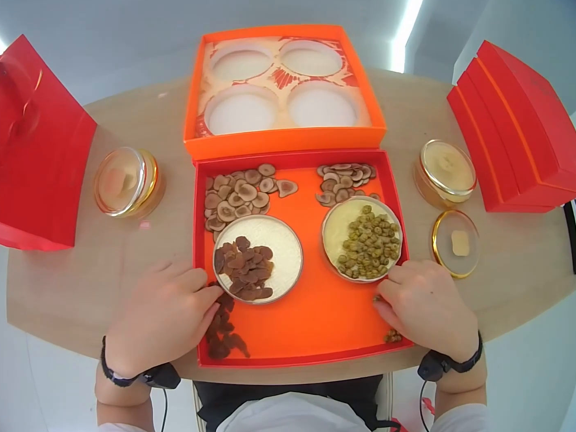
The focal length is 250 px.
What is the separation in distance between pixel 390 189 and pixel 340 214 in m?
0.094

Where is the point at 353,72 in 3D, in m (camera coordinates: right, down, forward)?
(0.126, -0.266, 0.403)

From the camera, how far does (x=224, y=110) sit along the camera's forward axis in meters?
0.366

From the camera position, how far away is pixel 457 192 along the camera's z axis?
0.363m

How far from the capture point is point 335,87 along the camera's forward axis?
38.9cm

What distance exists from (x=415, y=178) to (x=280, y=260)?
27.7cm

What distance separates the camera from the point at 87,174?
1.292 ft

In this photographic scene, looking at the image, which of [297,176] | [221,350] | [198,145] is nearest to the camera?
[221,350]

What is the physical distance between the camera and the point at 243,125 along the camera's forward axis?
0.361m

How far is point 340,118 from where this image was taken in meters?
0.379

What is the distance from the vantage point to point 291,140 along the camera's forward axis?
34.8 cm

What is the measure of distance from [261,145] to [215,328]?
267mm

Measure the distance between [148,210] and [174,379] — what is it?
0.877 ft

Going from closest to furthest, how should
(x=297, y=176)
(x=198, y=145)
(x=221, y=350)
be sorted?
(x=221, y=350) < (x=198, y=145) < (x=297, y=176)

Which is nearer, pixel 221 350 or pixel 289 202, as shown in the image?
pixel 221 350

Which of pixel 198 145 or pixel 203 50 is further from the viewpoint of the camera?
pixel 203 50

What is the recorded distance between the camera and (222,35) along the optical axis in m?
0.381

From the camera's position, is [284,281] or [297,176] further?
[297,176]

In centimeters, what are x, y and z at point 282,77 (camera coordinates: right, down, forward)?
(-0.5, -23.7, 38.6)

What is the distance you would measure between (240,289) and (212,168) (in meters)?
0.205

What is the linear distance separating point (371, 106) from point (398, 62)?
897 mm

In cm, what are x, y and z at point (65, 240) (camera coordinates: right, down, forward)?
(-42.4, 4.4, 34.1)

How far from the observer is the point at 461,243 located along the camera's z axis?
353mm
